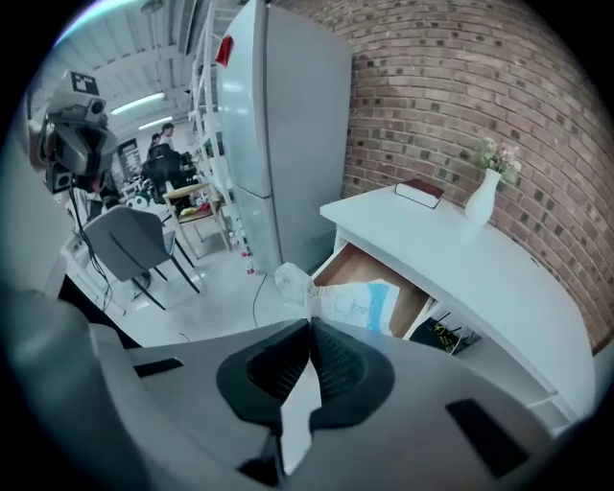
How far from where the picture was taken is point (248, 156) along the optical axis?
56.4 centimetres

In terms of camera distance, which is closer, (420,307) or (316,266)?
(420,307)

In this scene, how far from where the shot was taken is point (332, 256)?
462 mm

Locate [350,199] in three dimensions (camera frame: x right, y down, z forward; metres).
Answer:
(0.131, -0.145, 0.440)

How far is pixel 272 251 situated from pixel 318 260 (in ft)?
1.666

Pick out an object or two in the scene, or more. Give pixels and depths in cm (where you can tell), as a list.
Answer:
- crumpled wrapper [336,299]
- brown-bottomed drawer [360,277]: 50.0 cm

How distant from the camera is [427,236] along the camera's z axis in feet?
1.028

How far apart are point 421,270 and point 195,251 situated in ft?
5.717

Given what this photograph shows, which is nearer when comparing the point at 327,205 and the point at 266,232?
the point at 327,205

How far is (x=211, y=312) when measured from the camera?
36.35 inches

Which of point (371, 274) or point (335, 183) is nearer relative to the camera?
point (371, 274)

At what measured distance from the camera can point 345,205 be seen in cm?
40.6

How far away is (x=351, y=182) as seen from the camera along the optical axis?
0.977m

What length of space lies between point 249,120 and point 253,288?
3.571 ft

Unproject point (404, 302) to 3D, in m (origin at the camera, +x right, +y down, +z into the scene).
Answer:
(0.309, 0.184, 0.408)

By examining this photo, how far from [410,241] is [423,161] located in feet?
2.033

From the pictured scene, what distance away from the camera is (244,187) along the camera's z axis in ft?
2.497

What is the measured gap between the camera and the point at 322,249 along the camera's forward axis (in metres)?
1.229
